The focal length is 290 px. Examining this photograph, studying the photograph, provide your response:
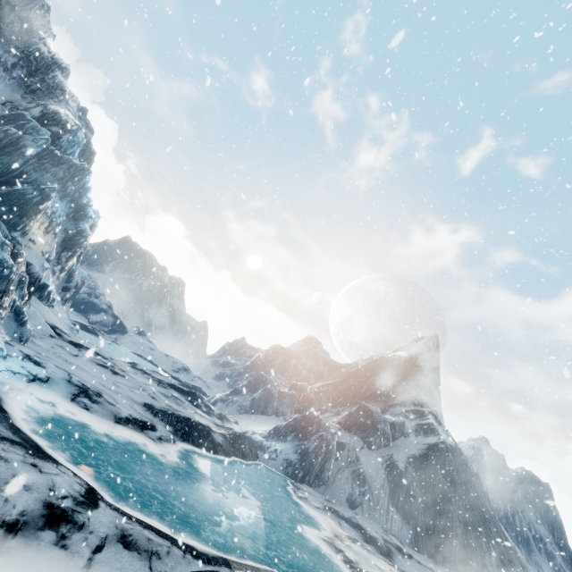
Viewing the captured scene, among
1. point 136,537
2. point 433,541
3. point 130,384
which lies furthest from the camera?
point 433,541

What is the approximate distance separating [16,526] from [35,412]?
237 inches

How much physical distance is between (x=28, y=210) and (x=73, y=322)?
20.2 meters

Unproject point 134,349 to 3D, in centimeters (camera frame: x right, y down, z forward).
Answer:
(-2933, 1237, 5538)

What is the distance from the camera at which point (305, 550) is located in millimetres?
11906

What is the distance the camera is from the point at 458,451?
105 ft

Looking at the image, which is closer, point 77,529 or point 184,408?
point 77,529

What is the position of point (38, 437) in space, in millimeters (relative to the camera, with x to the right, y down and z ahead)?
(-7054, 4324, 8164)

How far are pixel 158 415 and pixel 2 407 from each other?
32.0ft

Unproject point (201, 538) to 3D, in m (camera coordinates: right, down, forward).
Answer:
(-2.46, 7.36, 8.34)

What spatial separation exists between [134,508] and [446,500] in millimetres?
30482

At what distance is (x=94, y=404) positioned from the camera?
1249cm

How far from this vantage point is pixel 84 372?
1677 centimetres

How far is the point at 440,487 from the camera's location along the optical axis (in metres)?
27.7

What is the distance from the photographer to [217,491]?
41.7 ft

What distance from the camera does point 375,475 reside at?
27875 millimetres

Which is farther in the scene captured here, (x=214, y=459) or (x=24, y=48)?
(x=24, y=48)

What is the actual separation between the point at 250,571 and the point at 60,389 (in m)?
10.3

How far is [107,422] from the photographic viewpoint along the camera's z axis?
1194cm

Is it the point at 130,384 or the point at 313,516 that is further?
the point at 130,384

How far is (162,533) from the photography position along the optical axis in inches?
265

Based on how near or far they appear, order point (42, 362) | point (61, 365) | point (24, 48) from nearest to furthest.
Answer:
1. point (42, 362)
2. point (61, 365)
3. point (24, 48)

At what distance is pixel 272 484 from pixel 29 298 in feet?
68.1
